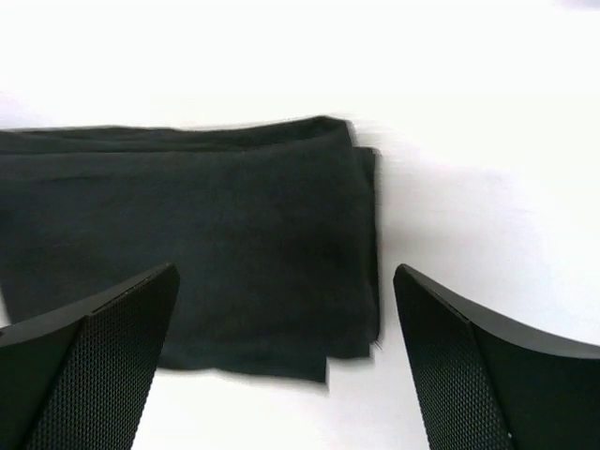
> Work out how far the spot at pixel (190, 142) is from the camera's viewpoint. Measure in mm.
approximately 286 millimetres
> Distance, the spot at pixel (68, 168) to the spot at pixel (278, 100)? Measure in mm.
approximately 176 millimetres
> What's the distance from my viewpoint to the spot at pixel (398, 69)? Measure in mm.
approximately 258 millimetres
